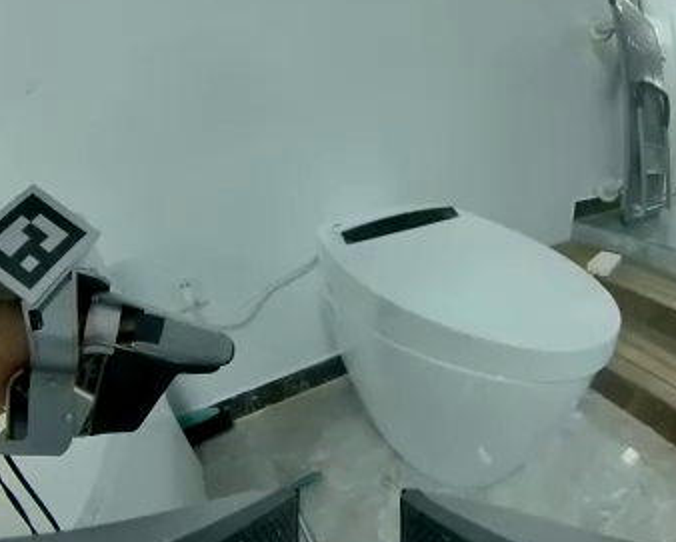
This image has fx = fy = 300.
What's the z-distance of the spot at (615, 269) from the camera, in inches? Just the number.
36.6
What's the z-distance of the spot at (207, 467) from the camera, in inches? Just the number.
27.0
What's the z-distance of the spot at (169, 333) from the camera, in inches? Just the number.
7.3
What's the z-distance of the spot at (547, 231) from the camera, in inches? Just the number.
47.6
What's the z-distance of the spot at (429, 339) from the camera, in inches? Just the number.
14.9
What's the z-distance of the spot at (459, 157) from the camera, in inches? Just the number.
36.7
